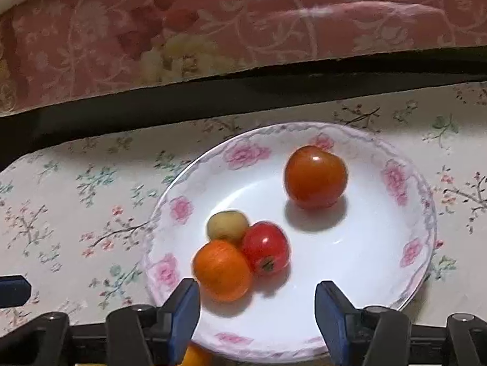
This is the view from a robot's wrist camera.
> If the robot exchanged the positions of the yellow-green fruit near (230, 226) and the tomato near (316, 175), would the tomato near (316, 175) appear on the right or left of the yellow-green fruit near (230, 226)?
left
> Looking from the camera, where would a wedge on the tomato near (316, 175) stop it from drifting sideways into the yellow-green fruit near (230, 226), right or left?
left
